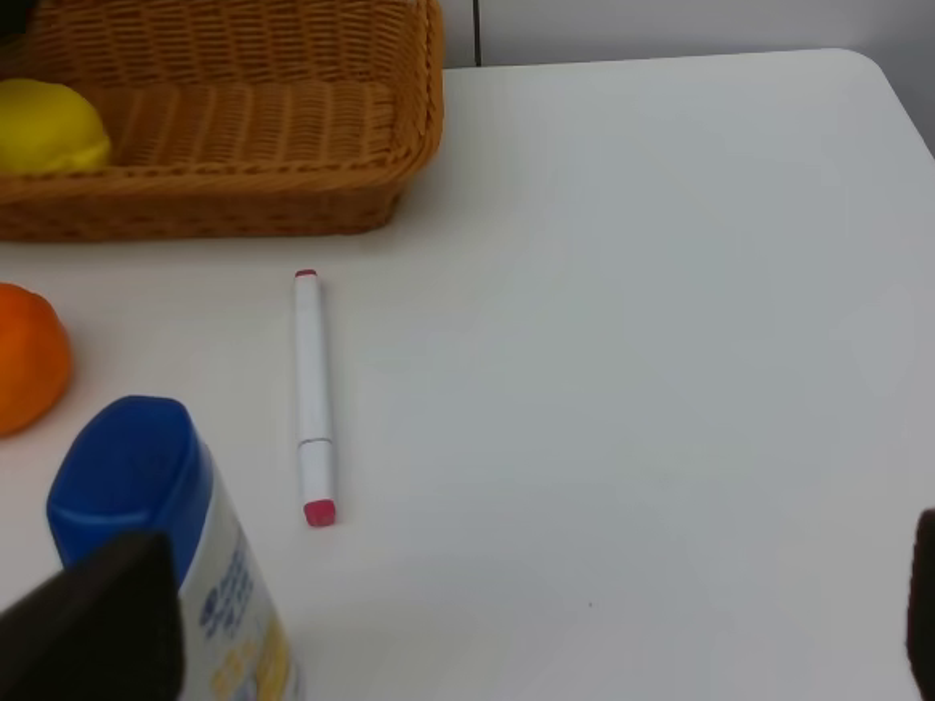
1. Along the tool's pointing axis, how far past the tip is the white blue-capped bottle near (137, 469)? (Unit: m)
0.120 meters
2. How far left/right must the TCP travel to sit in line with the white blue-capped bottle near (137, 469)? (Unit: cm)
Left 9.6 centimeters
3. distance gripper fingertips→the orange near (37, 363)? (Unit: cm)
38.4 centimeters
